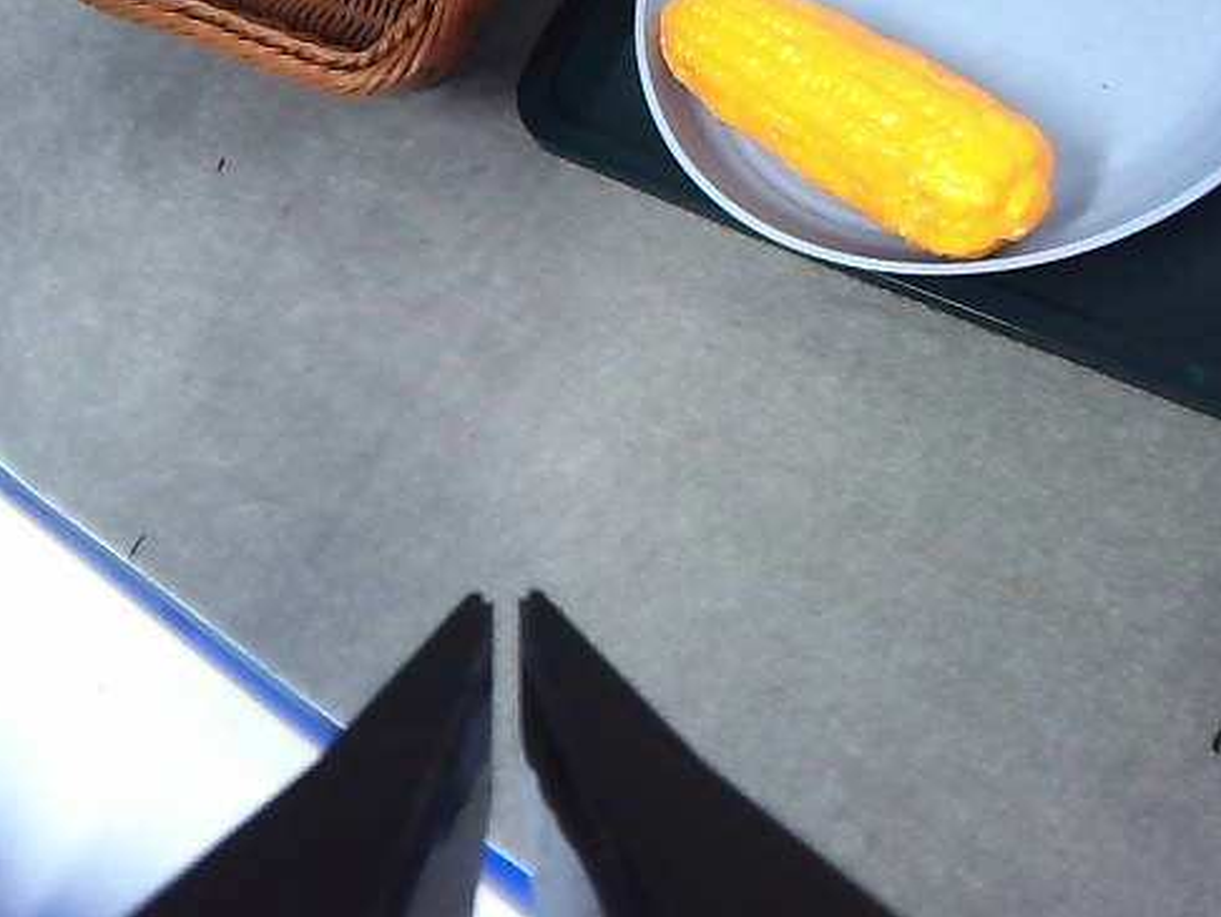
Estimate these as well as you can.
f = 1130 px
**Question:** Is the yellow corn at column 873, row 119 small enough across to fit a 10 cm opening? Write 1 for yes and 0 for no.
**Answer:** 1

**Question:** Could you estimate how far the yellow corn at column 873, row 119 is from the camera (centimeters)? Just the number.
**Answer:** 31.1

**Question:** In the real world, how long is the yellow corn at column 873, row 119 (centimeters)? Just the number.
**Answer:** 12.8

